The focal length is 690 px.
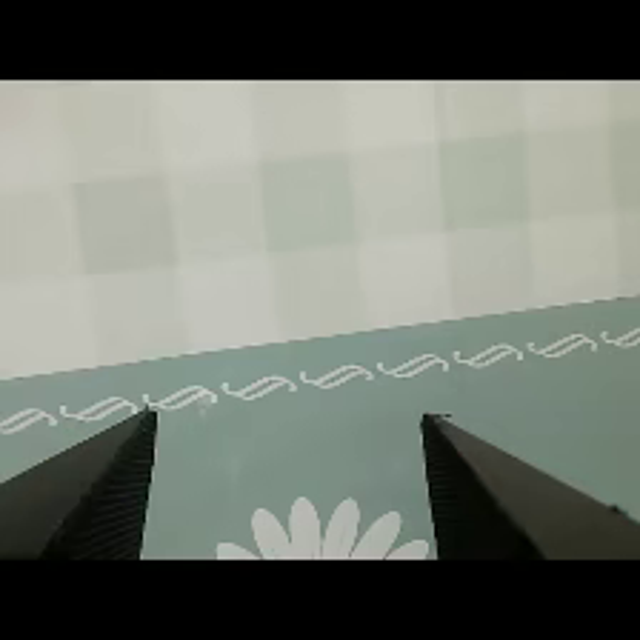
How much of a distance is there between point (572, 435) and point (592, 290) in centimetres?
6.8

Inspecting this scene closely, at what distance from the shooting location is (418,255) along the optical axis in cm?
30.6

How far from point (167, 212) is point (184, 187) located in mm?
13

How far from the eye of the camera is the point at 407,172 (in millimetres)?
302

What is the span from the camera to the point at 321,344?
305 mm

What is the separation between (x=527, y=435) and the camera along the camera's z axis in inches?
12.53

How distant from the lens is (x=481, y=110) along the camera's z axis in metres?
0.30

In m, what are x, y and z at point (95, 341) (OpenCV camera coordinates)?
(-0.087, 0.004, 0.296)

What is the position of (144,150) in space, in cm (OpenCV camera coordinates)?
(-6.5, -7.7, 29.1)

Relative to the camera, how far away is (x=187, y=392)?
302 mm

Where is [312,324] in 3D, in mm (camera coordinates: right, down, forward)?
(7, -3, 304)

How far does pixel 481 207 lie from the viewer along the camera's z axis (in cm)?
30.6

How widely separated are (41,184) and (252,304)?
0.10m

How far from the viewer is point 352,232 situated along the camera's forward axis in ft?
0.99

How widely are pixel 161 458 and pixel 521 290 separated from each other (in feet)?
0.58

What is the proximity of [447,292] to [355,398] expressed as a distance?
0.06 m

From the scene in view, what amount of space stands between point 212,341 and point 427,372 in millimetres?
97

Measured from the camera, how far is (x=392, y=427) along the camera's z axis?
12.28 inches
